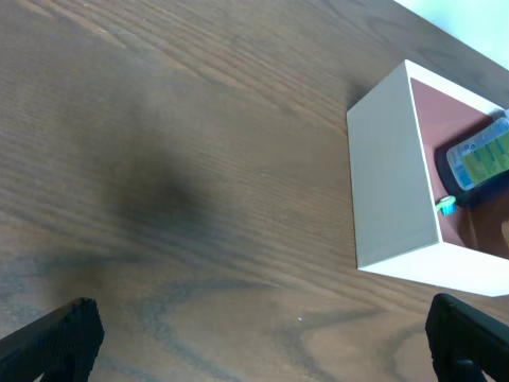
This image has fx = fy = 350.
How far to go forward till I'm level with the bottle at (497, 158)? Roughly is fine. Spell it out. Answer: Twenty-seven centimetres
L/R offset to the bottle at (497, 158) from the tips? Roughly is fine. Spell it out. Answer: Right twenty-six centimetres
